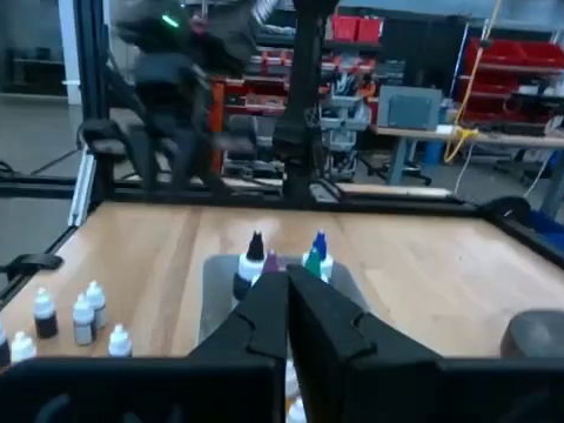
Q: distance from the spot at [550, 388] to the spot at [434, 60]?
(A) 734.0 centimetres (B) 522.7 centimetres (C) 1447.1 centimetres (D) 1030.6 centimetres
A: B
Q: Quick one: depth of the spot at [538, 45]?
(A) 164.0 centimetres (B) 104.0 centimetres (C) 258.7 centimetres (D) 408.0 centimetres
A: D
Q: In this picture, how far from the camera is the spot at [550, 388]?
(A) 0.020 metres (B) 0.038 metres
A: B
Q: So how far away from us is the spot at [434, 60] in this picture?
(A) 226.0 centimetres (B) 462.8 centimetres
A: B
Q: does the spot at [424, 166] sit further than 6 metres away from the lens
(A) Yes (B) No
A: B
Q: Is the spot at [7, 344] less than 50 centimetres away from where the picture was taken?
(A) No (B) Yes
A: B
